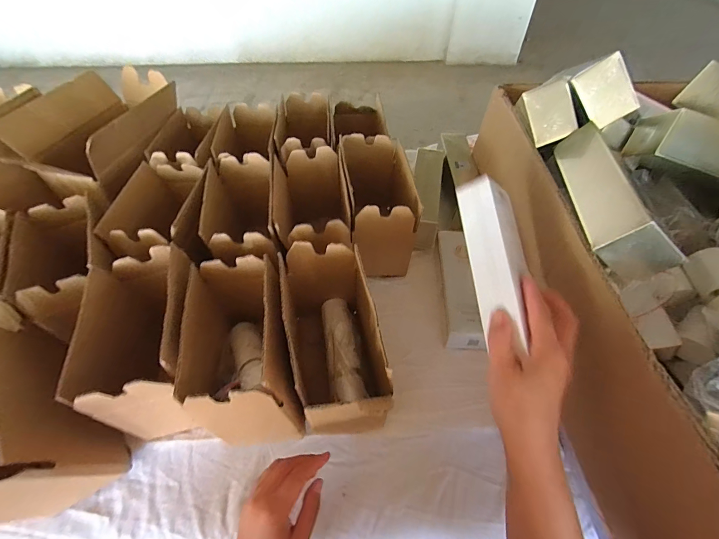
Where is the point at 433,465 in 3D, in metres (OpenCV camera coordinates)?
(0.091, 0.242, 0.420)

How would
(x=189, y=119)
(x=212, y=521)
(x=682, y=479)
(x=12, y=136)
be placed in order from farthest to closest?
(x=189, y=119) > (x=12, y=136) > (x=212, y=521) > (x=682, y=479)

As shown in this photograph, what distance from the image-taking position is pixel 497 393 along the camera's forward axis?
0.297 m

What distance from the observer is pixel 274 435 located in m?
0.454

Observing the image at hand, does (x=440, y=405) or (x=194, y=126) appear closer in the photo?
(x=440, y=405)

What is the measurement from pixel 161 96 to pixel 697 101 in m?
0.831

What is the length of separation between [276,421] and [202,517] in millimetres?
132

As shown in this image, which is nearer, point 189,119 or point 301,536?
point 301,536

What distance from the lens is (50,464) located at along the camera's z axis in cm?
33.8

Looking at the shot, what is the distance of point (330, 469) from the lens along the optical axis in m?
0.432

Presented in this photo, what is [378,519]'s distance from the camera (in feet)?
1.319

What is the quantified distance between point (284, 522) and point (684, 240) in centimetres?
56.3

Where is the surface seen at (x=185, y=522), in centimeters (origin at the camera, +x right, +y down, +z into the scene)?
(-20.8, 30.3, 41.0)

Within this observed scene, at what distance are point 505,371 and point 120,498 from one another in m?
0.492

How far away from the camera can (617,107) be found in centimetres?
44.1

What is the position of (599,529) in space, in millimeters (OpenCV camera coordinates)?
(272, 295, 387)

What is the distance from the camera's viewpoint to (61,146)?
26.09 inches

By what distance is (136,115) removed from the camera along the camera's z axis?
604 mm

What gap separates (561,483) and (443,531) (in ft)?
0.625

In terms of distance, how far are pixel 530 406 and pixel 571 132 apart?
0.373 metres

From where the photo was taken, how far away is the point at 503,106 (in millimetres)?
571

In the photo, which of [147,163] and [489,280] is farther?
[147,163]

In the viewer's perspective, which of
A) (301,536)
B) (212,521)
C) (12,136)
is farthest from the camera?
(12,136)
